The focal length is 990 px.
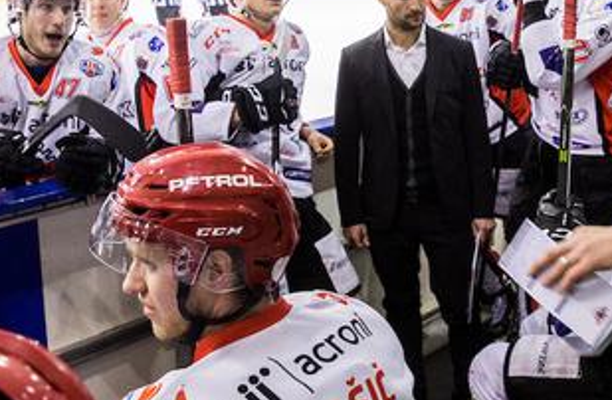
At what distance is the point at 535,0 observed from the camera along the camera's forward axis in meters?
4.00

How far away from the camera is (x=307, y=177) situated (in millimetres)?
3563

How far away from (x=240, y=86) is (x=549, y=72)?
1.33 metres

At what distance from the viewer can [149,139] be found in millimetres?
3431

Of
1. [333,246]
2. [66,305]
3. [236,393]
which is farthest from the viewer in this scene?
[333,246]

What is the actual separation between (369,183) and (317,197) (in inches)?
16.9

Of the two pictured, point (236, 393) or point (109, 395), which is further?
point (109, 395)

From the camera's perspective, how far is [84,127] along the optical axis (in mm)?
3421

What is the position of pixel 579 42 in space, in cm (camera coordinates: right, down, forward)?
(106, -61, 378)

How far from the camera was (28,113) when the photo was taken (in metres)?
3.43

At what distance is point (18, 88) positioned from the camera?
3.42 metres

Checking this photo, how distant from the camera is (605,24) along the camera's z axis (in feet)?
12.3

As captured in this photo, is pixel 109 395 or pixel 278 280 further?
pixel 109 395

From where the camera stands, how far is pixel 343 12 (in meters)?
15.1

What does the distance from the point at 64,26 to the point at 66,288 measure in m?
1.02

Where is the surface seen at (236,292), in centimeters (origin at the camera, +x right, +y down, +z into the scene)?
(-10, 14, 150)

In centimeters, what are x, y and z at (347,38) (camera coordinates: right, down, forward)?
(52, -200, 1226)

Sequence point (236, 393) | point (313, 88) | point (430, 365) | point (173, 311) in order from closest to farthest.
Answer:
point (236, 393) → point (173, 311) → point (430, 365) → point (313, 88)

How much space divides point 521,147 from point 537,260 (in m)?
3.19

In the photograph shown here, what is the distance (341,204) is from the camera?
11.6ft

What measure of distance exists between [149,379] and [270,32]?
145 centimetres

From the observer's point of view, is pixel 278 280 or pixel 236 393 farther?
pixel 278 280

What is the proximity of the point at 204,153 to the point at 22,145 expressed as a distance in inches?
58.4
